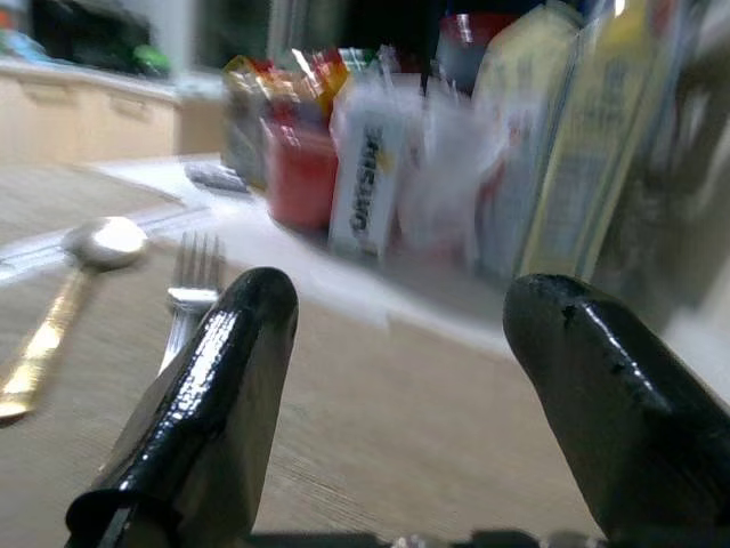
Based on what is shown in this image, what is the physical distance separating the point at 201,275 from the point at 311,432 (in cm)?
15.0

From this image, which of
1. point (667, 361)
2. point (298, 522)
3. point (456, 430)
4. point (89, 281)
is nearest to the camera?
point (667, 361)

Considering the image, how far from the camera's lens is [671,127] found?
441mm

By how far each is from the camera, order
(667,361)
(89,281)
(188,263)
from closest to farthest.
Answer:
(667,361), (89,281), (188,263)

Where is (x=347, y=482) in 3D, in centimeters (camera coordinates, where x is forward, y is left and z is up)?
(15.3, 0.6, -7.1)

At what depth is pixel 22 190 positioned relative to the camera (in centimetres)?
38.1

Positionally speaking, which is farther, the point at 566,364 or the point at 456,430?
the point at 456,430

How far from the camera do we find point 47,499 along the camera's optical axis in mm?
129

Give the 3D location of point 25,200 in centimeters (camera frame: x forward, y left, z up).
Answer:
(35.8, 26.4, 5.4)

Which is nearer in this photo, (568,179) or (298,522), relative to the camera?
(298,522)

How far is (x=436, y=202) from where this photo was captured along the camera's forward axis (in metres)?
0.352

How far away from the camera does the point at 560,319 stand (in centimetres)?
8.2

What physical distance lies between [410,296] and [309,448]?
167 mm

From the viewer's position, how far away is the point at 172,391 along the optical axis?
61 millimetres

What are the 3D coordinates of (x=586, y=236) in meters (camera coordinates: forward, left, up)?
(0.353, -0.172, 0.025)

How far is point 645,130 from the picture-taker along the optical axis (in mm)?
324

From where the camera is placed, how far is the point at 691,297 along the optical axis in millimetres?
299

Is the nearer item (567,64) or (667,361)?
(667,361)

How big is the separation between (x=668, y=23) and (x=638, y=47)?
3.41 inches

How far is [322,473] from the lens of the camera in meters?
0.155

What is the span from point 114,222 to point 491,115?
0.306 meters

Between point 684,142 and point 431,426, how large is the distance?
402 mm

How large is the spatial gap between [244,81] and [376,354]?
42.5 centimetres
